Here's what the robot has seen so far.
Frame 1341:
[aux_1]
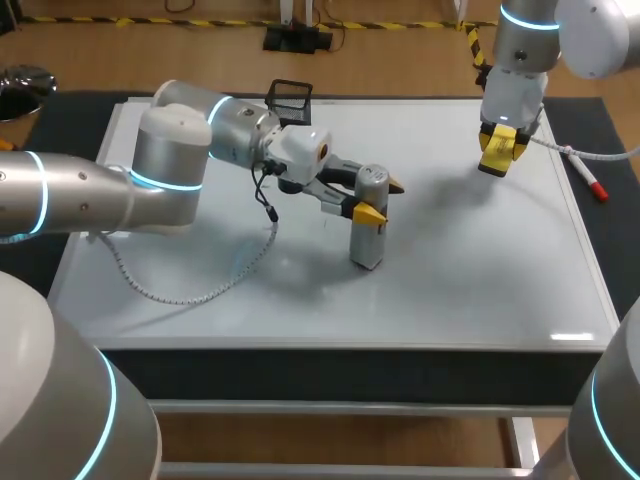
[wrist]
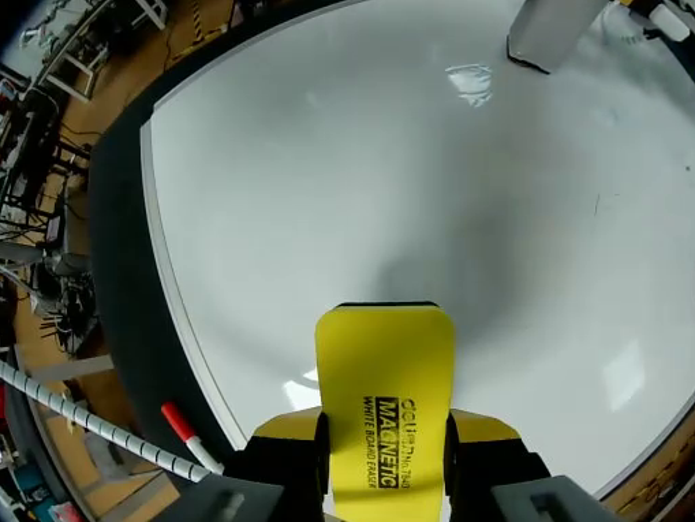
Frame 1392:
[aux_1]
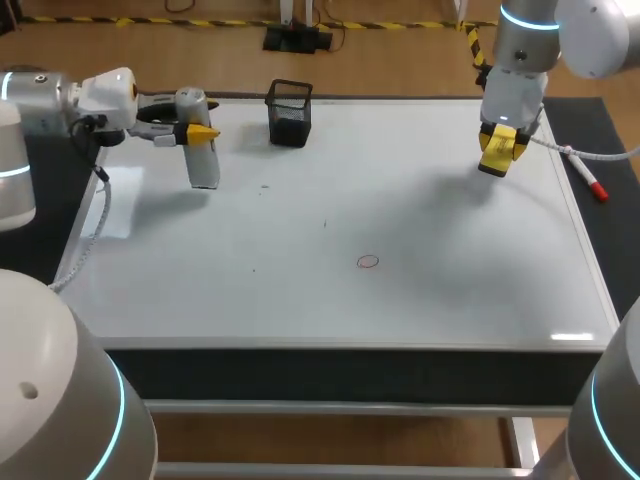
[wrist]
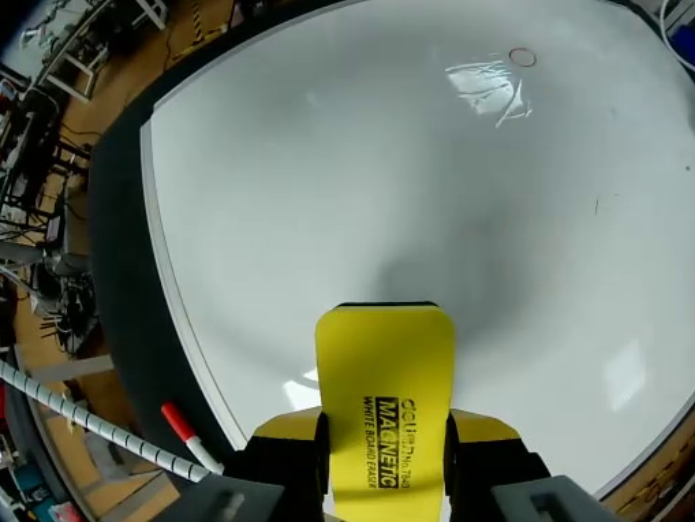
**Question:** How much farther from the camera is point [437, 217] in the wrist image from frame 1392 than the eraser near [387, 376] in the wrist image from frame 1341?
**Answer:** 9.4 cm

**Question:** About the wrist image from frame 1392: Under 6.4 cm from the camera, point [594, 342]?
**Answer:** Nope

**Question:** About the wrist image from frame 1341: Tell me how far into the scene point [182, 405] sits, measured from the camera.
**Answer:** 19.9 cm

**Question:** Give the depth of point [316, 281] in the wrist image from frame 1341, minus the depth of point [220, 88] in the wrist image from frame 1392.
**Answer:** -4.2 cm

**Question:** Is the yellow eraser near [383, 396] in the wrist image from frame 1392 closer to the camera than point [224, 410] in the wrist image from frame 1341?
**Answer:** Yep

